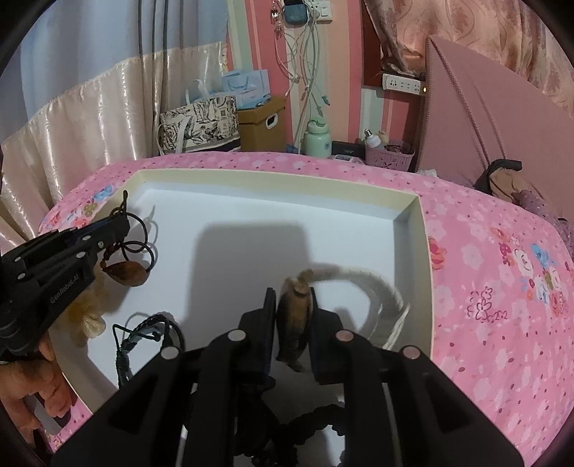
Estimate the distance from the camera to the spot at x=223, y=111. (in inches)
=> 21.2
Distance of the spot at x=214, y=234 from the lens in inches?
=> 7.8
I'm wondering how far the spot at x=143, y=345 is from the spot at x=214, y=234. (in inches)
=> 4.7
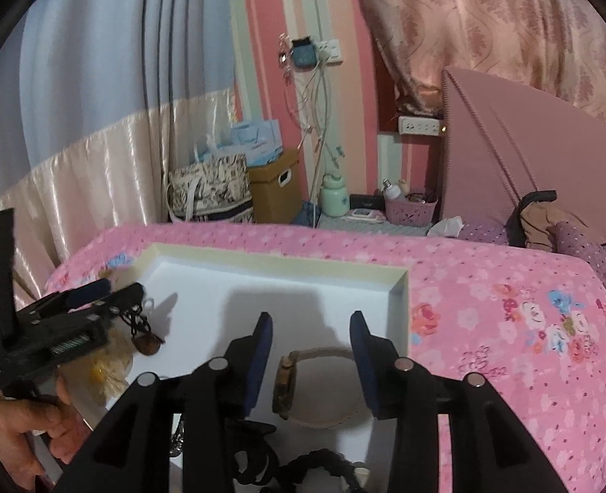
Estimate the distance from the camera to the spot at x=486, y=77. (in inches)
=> 19.4
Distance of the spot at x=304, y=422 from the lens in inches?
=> 5.4
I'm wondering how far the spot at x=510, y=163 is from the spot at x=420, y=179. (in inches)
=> 14.5
